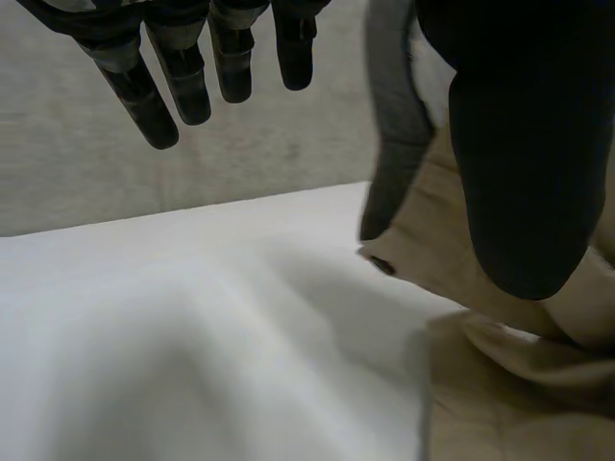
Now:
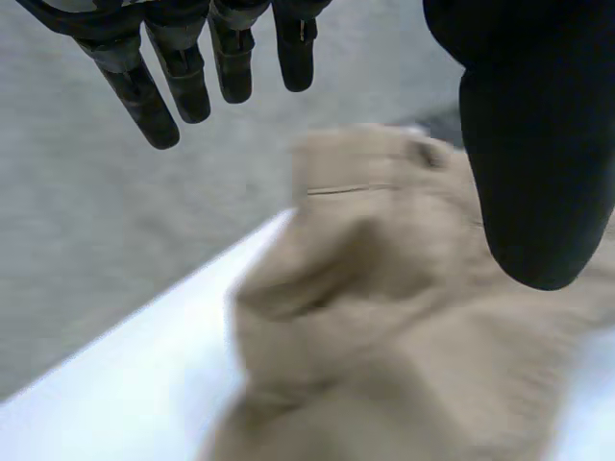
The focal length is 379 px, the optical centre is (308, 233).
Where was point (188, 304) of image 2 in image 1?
[187, 230]
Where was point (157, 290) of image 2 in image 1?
[158, 206]
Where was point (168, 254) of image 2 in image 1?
[186, 176]
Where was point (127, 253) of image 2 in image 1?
[147, 153]
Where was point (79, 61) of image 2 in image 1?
out of view
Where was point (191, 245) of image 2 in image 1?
[212, 178]
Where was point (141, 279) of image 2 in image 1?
[149, 187]
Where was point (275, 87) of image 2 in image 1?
[358, 65]
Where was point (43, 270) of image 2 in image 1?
[56, 128]
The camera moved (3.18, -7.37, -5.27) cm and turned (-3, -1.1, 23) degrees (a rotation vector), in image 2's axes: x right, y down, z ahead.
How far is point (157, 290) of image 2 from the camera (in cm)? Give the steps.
Match in image 1: (158, 206)
Lens distortion: small
Corrected for the turn = (158, 206) rotated by (3, 1.1, -23) degrees = (163, 246)
Disparity in y = 246 - 290 = -44 px
Pixels from centre = 246 - 233 = 13 px
Depth = (focal length * move down - pixels from centre * move ahead) / disparity = (379 * (-7.37) - 13 * (-5.27)) / (-44) = (-2793.23 - (-68.51)) / (-44) = -2724.72 / (-44) = 61.9 cm
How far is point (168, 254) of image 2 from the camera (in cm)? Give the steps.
Match in image 1: (186, 176)
Lens distortion: small
Corrected for the turn = (186, 176) rotated by (3, 1.1, -23) degrees = (177, 207)
Disparity in y = 207 - 254 = -47 px
Pixels from centre = 207 - 233 = -26 px
Depth = (focal length * move down - pixels from centre * move ahead) / disparity = (379 * (-7.37) - (-26) * (-5.27)) / (-47) = (-2793.23 - 137.02) / (-47) = -2930.25 / (-47) = 62.3 cm
